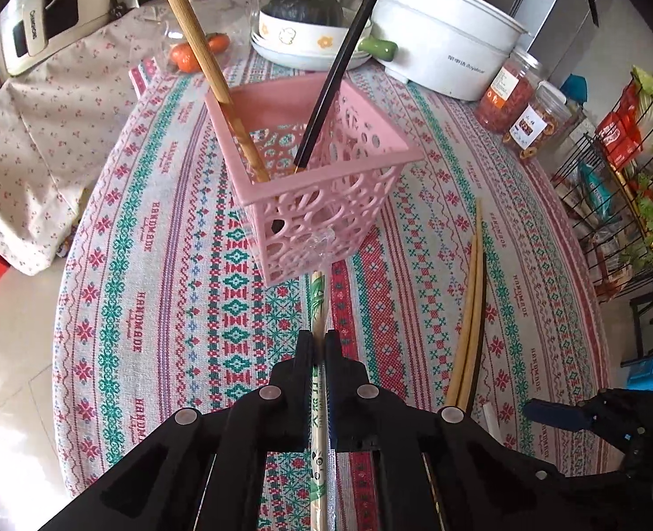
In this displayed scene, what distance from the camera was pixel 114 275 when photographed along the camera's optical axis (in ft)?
0.508

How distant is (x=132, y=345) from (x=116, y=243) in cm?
8.1

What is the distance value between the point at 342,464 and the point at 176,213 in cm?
21.0

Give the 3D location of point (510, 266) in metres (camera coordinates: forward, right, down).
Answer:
(0.223, 0.180, 0.000)

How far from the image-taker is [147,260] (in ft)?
0.540

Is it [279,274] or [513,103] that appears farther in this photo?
[513,103]

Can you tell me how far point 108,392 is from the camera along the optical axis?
122 millimetres

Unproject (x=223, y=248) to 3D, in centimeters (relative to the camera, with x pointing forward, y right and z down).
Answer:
(18.1, -7.2, -1.2)

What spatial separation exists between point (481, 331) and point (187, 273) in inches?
8.71

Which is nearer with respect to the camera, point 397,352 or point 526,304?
point 397,352

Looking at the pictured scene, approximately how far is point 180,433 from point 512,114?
1.541 ft

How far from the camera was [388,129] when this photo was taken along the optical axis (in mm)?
112

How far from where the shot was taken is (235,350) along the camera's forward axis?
155 mm

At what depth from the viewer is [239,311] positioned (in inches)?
6.54

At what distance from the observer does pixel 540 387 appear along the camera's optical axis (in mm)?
174

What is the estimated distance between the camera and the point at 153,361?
140 millimetres
